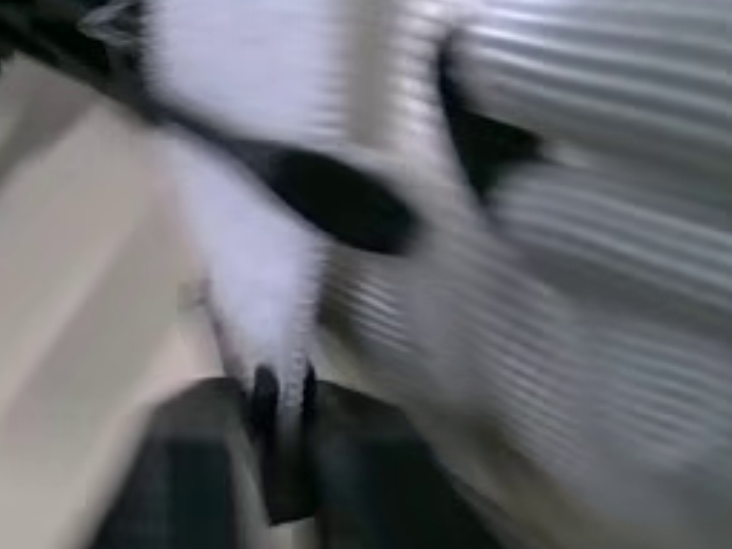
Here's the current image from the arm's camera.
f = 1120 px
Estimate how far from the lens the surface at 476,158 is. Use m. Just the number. 0.076
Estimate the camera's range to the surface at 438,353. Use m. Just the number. 0.090
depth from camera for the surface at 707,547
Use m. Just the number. 0.081
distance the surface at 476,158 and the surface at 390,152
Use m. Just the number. 0.007
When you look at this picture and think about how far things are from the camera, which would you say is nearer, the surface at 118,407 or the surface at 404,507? surface at 404,507
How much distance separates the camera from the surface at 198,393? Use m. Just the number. 0.090
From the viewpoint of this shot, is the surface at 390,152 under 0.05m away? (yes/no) No
